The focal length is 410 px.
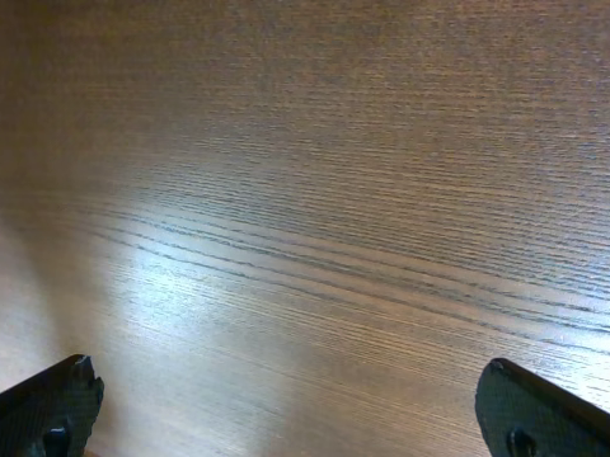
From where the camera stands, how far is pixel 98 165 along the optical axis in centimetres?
26.7

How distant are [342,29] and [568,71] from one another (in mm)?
88

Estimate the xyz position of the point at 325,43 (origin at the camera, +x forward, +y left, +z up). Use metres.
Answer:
(0.181, -0.009, 0.081)

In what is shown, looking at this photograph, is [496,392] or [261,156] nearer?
[496,392]

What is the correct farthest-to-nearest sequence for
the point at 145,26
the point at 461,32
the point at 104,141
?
the point at 104,141, the point at 145,26, the point at 461,32

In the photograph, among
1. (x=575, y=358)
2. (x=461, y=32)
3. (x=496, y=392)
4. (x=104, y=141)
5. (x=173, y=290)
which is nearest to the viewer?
(x=496, y=392)

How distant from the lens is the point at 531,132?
16.4 cm

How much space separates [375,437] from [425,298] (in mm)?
110

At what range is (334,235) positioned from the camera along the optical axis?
0.709ft

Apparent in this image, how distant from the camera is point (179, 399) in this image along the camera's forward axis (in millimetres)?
334

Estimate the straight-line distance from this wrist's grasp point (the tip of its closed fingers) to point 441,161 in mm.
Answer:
125

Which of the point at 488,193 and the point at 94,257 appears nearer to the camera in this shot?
the point at 488,193

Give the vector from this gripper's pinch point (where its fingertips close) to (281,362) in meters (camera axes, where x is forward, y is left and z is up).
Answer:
(0.173, 0.011, -0.053)

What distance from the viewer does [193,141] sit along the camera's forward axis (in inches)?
9.01

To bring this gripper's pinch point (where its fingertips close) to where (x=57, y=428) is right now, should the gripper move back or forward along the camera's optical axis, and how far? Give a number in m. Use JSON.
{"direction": "back", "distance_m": 0.017}

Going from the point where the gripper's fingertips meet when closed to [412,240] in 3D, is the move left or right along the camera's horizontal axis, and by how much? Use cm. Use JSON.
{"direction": "right", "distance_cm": 5.6}

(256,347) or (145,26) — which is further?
(256,347)

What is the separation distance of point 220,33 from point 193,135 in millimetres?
56

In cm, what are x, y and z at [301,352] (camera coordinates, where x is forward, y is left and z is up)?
(25.8, 0.2, -7.7)

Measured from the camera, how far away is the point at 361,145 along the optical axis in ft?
0.631

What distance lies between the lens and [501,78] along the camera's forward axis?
0.161 metres

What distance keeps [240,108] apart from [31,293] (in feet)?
0.969

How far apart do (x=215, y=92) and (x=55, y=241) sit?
0.670 feet

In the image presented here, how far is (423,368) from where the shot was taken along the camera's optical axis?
0.226 m

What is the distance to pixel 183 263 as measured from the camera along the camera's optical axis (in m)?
0.270

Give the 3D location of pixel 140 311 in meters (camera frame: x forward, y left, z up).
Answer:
(0.309, 0.126, -0.063)

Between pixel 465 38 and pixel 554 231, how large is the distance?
8.6cm
